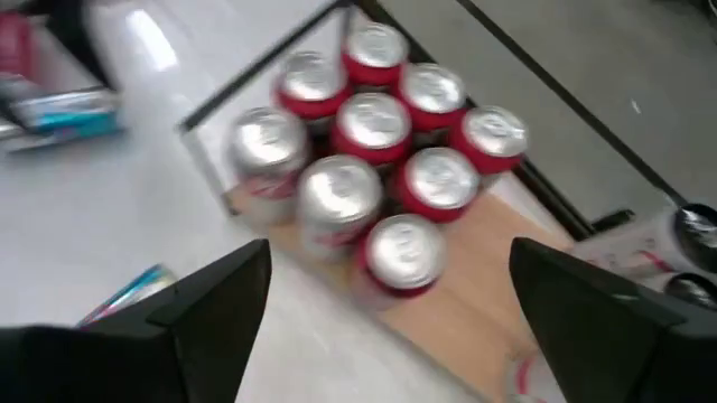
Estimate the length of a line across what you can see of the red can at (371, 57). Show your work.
True size: about 5.9 cm
Edges: (342, 57), (407, 57)
Size in pixels = 407 - 342 = 65 px
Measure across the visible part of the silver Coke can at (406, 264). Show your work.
True size: about 6.1 cm
Edges: (359, 250), (440, 275)
Size in pixels = sqrt((440 - 359)^2 + (275 - 250)^2) = 85 px
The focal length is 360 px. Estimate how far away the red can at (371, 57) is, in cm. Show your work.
Distance = focal length * true size / size in pixels = 360 * 5.9 / 65 = 32.7 cm
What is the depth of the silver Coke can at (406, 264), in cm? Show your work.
Distance = focal length * true size / size in pixels = 360 * 6.1 / 85 = 25.8 cm
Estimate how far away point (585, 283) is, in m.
0.080
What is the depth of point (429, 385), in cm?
38.1
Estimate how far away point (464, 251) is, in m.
0.398
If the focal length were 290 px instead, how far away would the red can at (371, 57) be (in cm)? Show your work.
Distance = focal length * true size / size in pixels = 290 * 5.9 / 65 = 26.3 cm
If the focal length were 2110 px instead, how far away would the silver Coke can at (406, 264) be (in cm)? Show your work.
Distance = focal length * true size / size in pixels = 2110 * 6.1 / 85 = 151.4 cm
